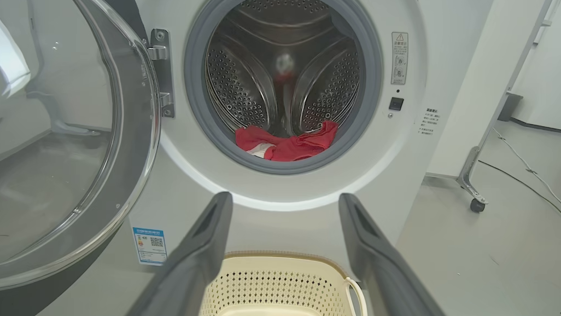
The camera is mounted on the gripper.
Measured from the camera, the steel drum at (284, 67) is 75 cm away.
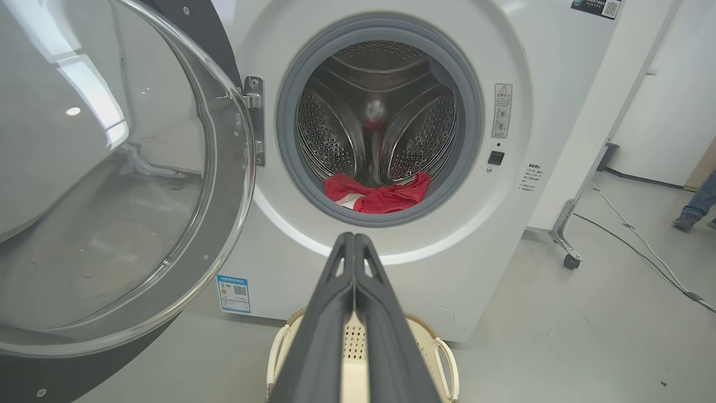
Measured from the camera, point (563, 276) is 101 cm away.
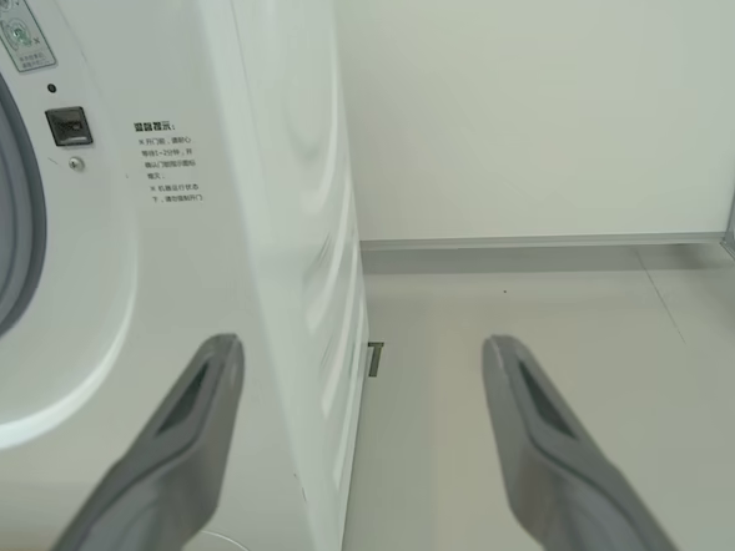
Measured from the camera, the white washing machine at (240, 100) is 35 cm away.
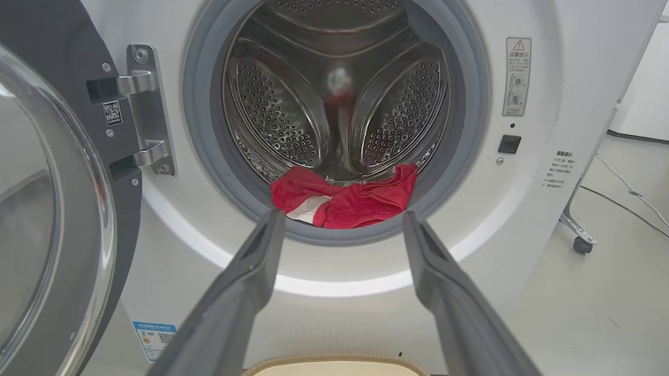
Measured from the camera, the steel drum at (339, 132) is 67 cm away.
